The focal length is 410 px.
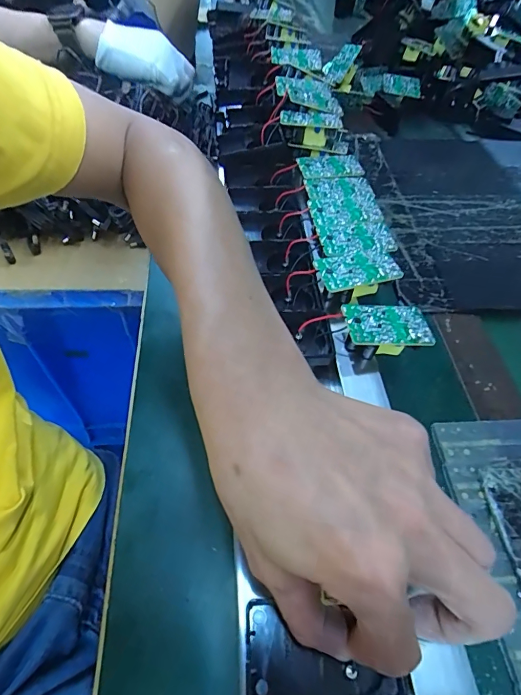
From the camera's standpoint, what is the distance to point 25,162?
0.238m

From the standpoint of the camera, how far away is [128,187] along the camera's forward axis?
290mm

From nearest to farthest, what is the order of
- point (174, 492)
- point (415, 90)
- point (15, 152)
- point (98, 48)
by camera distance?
1. point (15, 152)
2. point (174, 492)
3. point (98, 48)
4. point (415, 90)

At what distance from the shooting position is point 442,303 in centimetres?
42.1

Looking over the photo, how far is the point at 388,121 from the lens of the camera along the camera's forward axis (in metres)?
0.662

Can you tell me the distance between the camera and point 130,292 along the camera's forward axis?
45.3 cm

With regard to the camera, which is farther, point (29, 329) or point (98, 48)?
point (98, 48)

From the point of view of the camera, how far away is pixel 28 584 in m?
0.340

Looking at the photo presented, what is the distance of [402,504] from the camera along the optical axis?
0.153 meters

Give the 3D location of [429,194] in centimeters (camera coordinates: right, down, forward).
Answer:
(22.0, -19.9, 53.1)

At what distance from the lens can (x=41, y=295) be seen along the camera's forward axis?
44.6cm

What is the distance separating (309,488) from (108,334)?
0.429 m

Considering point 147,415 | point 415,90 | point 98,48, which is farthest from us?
point 415,90

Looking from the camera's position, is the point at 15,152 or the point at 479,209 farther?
the point at 479,209

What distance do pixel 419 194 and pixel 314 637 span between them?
512 mm

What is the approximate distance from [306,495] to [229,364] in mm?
64

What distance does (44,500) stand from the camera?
373mm

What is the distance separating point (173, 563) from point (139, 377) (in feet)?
0.530

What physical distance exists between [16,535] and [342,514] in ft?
1.021

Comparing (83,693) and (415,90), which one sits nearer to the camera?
(83,693)

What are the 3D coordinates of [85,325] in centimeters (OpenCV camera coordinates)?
(-21.2, -2.6, 49.3)

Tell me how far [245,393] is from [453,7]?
0.924 m

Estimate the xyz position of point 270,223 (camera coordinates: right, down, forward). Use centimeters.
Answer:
(1.0, -12.3, 40.5)
